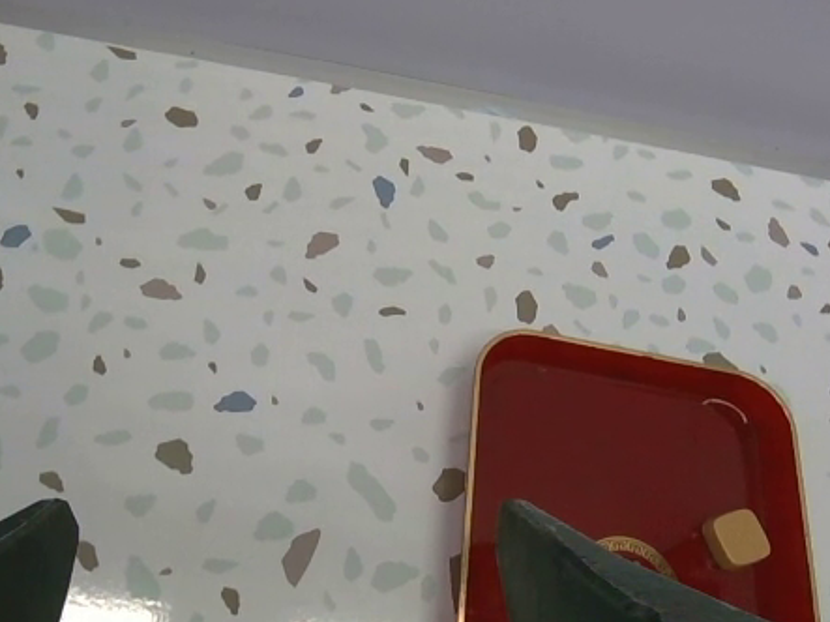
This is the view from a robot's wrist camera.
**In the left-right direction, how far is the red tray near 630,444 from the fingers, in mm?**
166 millimetres right

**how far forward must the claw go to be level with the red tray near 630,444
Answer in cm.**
14.7 centimetres

